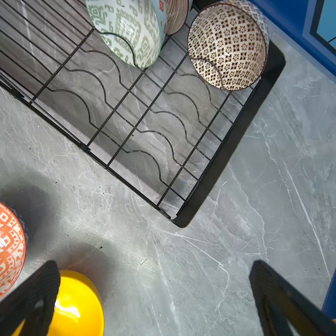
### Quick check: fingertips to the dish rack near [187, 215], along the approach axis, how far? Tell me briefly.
About 131 millimetres, forward only.

